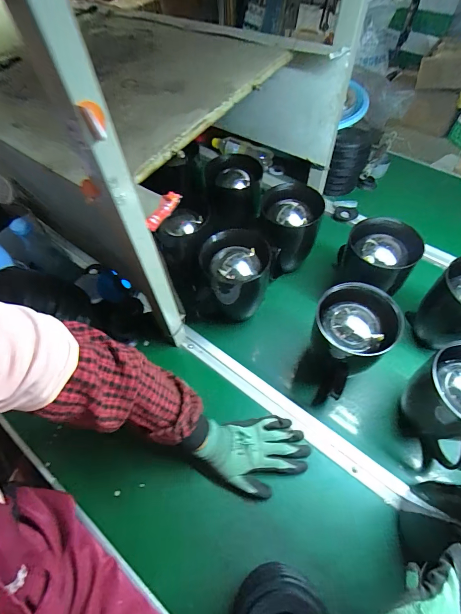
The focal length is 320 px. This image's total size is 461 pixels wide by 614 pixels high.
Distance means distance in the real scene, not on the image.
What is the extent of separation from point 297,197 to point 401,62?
164.4 centimetres

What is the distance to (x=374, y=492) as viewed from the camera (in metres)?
0.520

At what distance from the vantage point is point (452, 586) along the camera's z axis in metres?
0.320

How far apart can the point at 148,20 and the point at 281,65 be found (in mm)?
342

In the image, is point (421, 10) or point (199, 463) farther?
point (421, 10)

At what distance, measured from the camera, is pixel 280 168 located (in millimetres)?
936

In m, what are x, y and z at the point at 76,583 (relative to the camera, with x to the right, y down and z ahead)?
(-0.201, 0.360, 0.419)

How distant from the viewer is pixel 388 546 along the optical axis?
1.575 ft

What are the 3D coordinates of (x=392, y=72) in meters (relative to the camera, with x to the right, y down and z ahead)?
(0.885, -1.284, 1.747)

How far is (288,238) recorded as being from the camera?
645 mm

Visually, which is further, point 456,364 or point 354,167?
point 354,167

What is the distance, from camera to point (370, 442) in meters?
0.575

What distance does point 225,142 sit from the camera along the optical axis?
0.956 meters

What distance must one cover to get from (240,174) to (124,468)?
630mm

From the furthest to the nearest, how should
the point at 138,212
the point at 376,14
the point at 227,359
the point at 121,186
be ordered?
1. the point at 376,14
2. the point at 227,359
3. the point at 138,212
4. the point at 121,186

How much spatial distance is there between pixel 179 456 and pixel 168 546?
127mm

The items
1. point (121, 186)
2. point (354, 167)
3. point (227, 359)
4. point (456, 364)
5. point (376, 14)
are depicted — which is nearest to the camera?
point (121, 186)

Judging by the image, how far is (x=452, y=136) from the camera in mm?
1852

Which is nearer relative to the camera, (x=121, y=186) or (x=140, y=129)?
(x=121, y=186)

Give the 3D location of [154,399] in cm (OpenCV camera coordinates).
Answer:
(-10.3, 12.5, 43.5)

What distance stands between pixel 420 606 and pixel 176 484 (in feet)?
1.188

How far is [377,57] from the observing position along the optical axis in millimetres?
1801

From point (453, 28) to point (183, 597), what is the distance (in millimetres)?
2719
